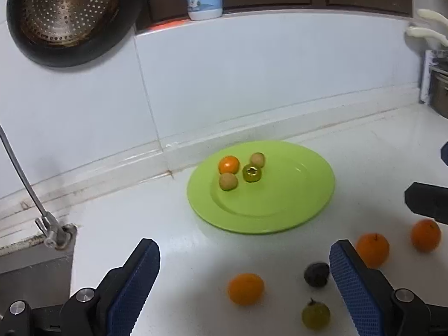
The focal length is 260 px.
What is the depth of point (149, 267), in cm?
9.7
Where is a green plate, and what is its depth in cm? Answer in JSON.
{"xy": [296, 185], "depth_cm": 39.1}
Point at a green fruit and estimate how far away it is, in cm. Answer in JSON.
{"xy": [317, 314], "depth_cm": 20.5}
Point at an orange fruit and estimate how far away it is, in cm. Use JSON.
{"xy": [372, 246], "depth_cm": 24.8}
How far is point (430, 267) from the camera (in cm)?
23.9
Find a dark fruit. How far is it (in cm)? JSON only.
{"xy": [317, 273], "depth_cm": 24.4}
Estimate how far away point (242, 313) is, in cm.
23.8
